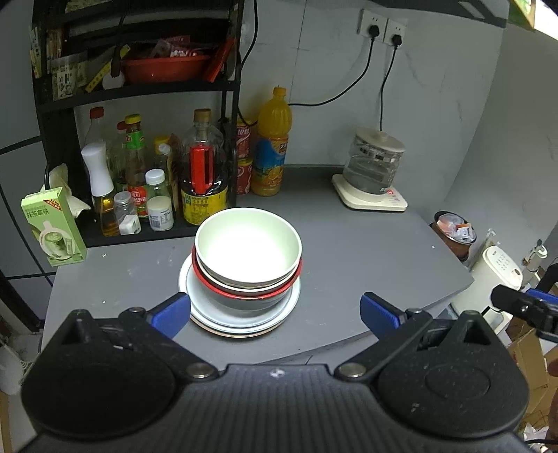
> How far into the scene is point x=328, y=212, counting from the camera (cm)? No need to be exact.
I'd say 67 cm.
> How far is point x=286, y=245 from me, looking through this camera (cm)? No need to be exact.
Approximately 39 cm.
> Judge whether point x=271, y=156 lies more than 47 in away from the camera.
no
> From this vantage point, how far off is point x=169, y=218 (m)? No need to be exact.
Depth: 0.51 m.
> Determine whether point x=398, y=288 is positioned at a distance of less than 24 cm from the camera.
no
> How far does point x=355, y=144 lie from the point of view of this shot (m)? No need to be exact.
Close to 0.63 m.
